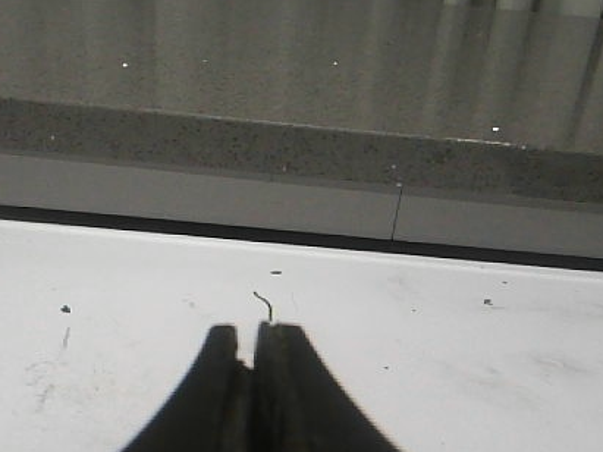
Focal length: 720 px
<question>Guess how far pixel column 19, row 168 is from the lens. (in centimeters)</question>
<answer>52.0 cm</answer>
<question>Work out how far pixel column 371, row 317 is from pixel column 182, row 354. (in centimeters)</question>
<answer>12.8 cm</answer>
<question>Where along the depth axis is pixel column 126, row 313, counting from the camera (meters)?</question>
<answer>0.441 m</answer>
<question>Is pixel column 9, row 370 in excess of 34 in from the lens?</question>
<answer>Nope</answer>
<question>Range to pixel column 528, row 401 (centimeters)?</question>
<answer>41.3 cm</answer>
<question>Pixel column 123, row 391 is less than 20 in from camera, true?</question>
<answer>Yep</answer>
